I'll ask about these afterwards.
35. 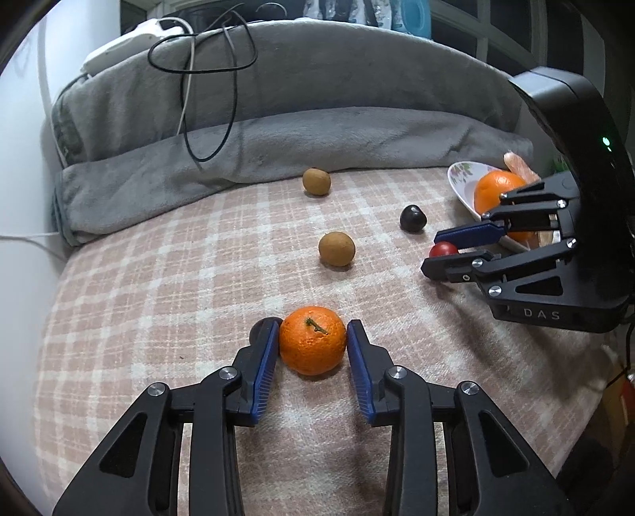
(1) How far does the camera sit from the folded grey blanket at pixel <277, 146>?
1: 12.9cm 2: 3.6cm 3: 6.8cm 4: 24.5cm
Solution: 4
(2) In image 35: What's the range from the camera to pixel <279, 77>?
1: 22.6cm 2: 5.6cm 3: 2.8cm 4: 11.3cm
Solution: 1
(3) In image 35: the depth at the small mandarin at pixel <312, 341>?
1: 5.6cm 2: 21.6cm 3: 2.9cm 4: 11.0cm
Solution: 4
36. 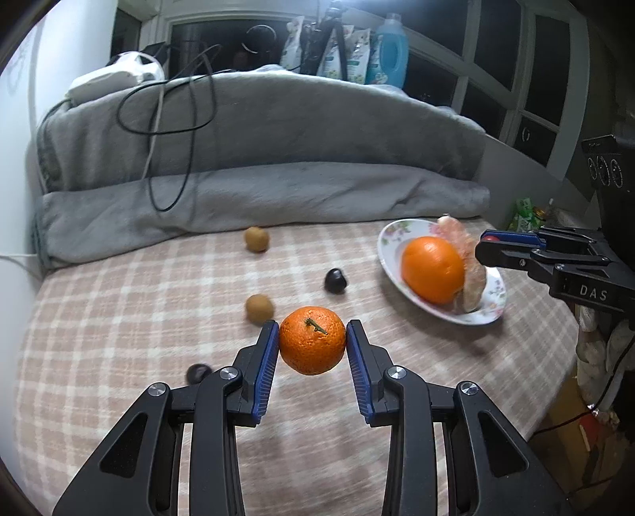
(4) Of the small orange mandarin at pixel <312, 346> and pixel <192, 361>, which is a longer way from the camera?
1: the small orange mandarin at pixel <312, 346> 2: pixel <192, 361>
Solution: 2
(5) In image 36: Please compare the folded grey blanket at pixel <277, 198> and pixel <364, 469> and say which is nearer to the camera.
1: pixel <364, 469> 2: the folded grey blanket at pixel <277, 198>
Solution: 1
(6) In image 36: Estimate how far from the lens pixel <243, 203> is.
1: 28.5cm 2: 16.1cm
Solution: 1
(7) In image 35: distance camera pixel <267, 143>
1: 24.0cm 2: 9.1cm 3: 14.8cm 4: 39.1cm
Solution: 1
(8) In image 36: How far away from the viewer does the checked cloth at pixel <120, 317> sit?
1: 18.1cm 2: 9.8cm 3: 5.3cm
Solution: 1
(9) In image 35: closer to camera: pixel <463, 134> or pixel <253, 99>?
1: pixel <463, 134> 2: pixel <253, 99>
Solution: 2
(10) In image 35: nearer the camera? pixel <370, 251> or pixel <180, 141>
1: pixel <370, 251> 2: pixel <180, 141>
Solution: 1
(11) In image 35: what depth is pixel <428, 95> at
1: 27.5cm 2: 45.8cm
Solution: 1
